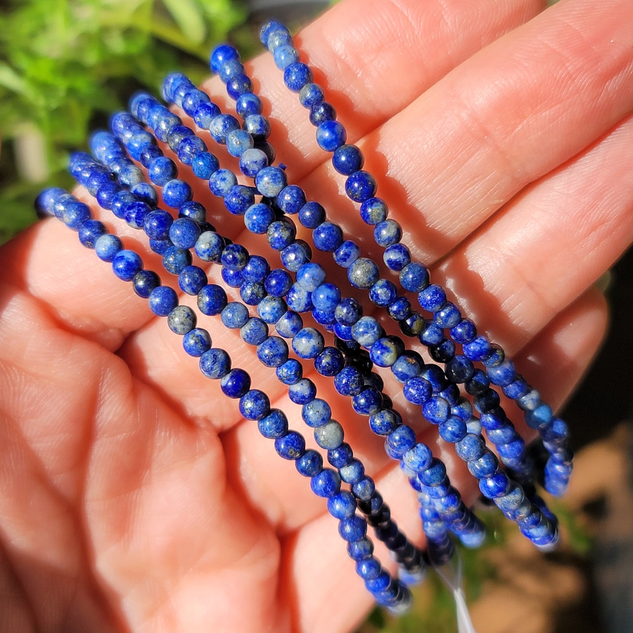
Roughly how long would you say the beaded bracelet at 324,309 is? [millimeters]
85 millimeters
